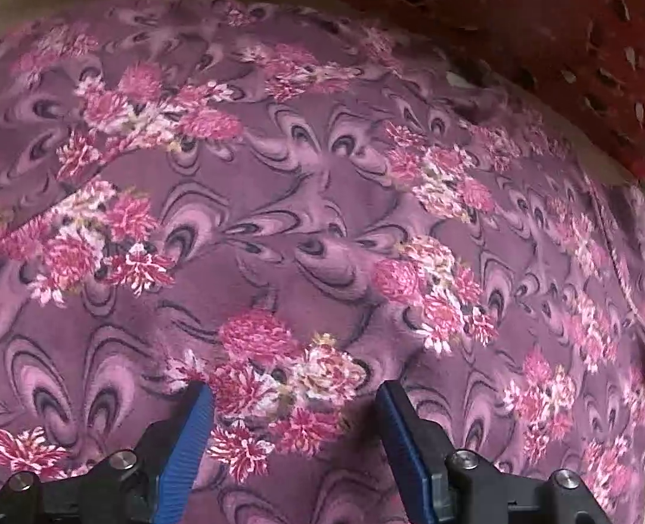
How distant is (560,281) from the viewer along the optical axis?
199 millimetres

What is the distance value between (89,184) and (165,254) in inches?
1.89

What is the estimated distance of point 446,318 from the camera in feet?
0.501

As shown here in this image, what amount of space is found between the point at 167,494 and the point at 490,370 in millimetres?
141

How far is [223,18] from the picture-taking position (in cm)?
19.4

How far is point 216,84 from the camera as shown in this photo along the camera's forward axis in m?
0.168

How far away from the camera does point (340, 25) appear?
22.0cm

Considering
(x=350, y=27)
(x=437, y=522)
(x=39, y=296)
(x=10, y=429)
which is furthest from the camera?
(x=350, y=27)

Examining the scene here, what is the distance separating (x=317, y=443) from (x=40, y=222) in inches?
5.31

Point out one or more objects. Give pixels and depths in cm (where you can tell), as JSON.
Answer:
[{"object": "dark red cushion", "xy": [521, 11]}, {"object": "floral garment", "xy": [301, 214], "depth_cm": 15.1}]

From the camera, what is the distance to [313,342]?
0.428 ft

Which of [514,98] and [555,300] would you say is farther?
[514,98]

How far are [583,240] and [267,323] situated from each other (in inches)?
9.58

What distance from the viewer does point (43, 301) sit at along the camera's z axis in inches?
4.07

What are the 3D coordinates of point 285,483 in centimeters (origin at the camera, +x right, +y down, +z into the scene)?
(-1.2, 7.4, 10.6)

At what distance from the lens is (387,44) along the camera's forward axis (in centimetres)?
22.9

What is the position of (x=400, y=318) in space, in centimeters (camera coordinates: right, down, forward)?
(3.2, 2.2, 14.5)

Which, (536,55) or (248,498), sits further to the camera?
(536,55)
